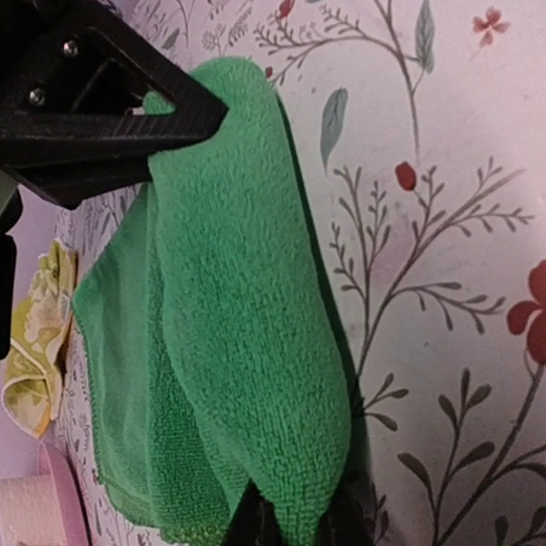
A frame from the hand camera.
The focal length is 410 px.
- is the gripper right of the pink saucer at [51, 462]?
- yes
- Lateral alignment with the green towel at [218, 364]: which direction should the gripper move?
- left
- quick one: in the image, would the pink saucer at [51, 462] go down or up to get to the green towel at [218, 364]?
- up
